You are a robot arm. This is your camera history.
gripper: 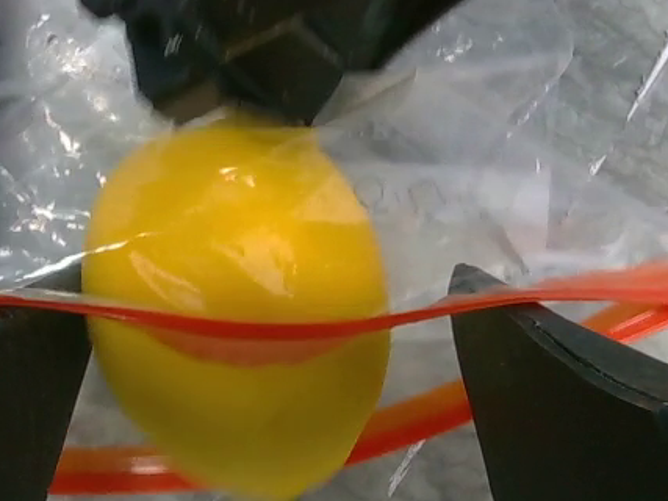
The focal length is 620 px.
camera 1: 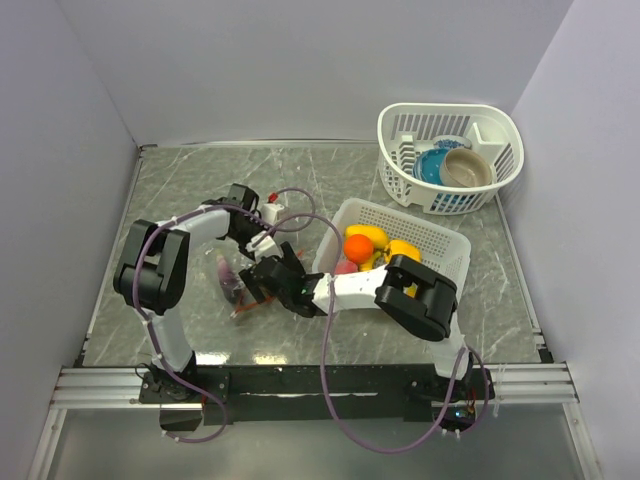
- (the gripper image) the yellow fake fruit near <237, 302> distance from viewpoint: 0.11 m.
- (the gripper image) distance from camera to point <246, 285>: 0.12 m.
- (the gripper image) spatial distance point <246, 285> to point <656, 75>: 0.16 m.
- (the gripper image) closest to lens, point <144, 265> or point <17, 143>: Point <144, 265>.
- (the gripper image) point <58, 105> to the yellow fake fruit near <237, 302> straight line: 0.10 m.
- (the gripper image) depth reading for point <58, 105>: 0.17 m.
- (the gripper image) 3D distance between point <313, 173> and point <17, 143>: 0.10 m.
